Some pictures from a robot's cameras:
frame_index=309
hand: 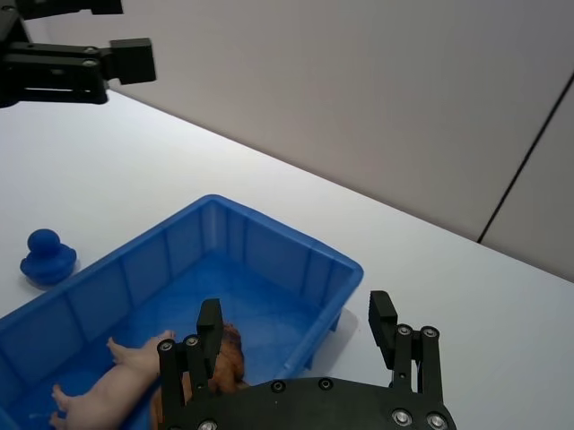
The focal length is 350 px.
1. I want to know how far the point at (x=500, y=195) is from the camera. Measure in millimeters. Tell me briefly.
Close to 423 millimeters.
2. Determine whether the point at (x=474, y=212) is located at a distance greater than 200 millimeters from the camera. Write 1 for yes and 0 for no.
1
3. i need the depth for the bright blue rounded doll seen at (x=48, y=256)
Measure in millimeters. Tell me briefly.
Close to 336 millimeters.
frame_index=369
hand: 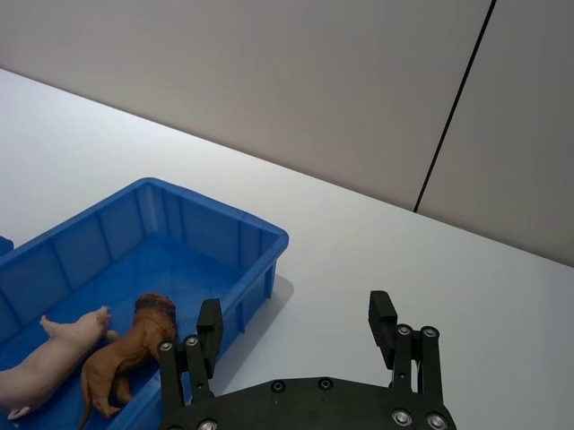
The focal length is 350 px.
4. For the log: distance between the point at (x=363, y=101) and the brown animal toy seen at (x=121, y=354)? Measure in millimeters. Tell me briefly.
approx 388 millimeters
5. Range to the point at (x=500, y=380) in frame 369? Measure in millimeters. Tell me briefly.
That's 298 millimeters.
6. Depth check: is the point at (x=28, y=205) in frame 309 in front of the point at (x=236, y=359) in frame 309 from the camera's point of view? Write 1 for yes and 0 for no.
0
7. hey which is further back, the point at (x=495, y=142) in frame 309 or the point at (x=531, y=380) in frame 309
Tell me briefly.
The point at (x=495, y=142) in frame 309 sits farther back.
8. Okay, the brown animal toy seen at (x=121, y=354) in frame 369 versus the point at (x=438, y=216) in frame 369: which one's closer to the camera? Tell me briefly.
Pretty sure it's the brown animal toy seen at (x=121, y=354) in frame 369.
